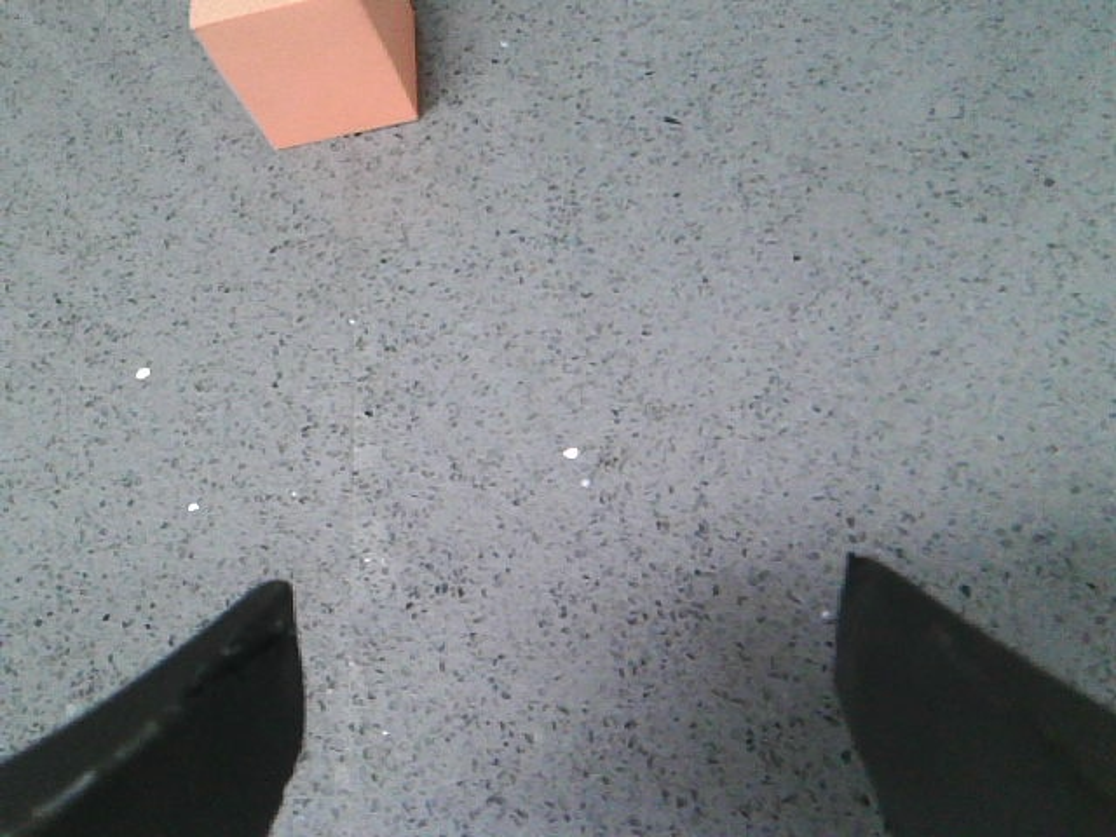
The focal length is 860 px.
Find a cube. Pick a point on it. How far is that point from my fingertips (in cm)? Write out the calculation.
Where the fingertips would meet: at (574, 634), depth: about 11.7 cm
Cube: at (319, 68), depth: about 30.9 cm
Ahead = object depth - fingertip depth = 30.9 - 11.7 = 19.2 cm
Right of the fingertips: about -8.6 cm
Down from the fingertips: about -15.0 cm
Straight-line distance = sqrt(ahead^2 + right^2 + down^2) = sqrt(19.2^2 + (-8.6)^2 + (-15.0)^2) = 25.8 cm
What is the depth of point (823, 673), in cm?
23.0
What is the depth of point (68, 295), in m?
0.33
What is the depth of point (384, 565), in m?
0.27
